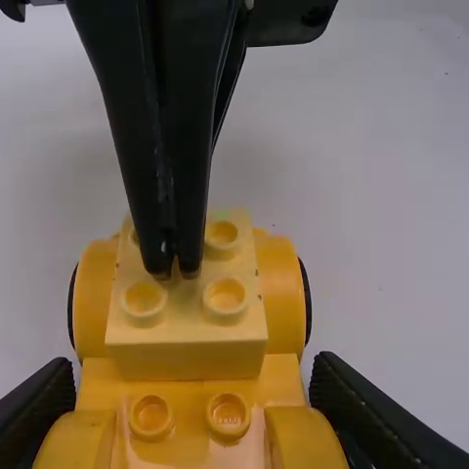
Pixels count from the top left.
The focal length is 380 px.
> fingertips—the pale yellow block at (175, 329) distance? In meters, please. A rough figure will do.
0.03 meters.
